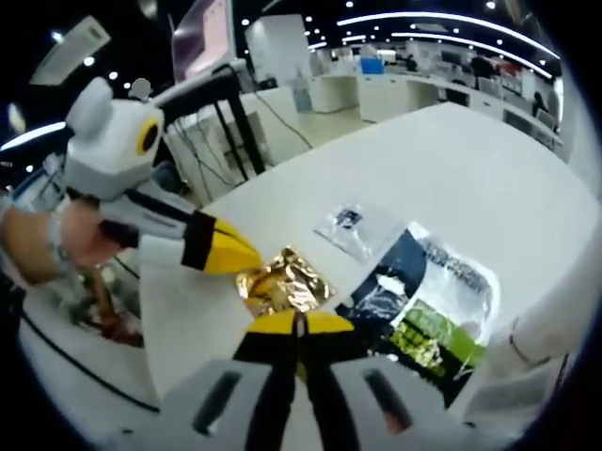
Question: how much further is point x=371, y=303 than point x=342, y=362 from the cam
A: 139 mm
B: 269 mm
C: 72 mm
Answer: C: 72 mm

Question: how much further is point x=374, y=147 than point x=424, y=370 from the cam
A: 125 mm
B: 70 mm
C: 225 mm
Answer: C: 225 mm

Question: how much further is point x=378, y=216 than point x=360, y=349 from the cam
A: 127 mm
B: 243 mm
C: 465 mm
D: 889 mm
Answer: A: 127 mm

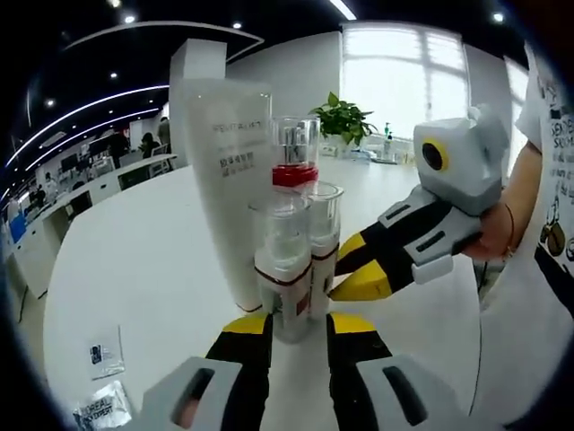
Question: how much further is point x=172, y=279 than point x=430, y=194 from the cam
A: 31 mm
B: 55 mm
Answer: B: 55 mm

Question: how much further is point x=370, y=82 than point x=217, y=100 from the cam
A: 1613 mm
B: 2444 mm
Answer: A: 1613 mm

